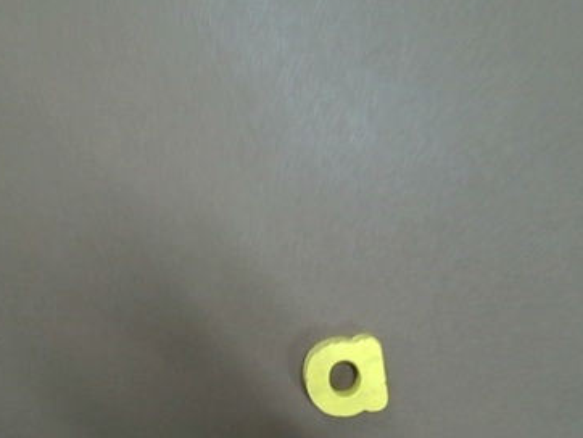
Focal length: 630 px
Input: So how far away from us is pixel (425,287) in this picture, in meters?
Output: 0.204
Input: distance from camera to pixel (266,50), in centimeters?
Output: 19.7
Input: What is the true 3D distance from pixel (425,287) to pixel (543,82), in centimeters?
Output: 7.2
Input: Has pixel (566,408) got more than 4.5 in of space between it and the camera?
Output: yes
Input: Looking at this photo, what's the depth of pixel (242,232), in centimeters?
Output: 19.8
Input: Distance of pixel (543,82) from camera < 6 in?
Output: no
